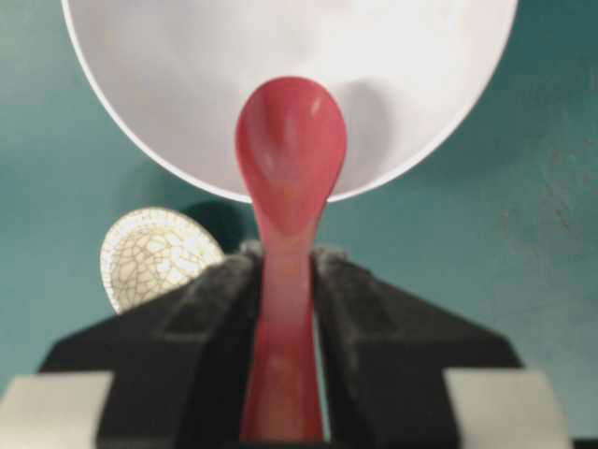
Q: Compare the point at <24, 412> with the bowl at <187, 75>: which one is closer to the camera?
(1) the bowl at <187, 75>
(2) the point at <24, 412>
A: (2)
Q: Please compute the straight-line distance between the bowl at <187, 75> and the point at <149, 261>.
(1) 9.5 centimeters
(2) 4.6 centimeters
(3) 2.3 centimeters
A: (1)
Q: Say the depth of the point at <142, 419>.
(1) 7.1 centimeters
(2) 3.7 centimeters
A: (1)
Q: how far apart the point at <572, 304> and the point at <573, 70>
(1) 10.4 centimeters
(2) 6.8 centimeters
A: (1)
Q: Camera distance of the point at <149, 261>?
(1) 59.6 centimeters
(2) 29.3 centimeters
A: (2)
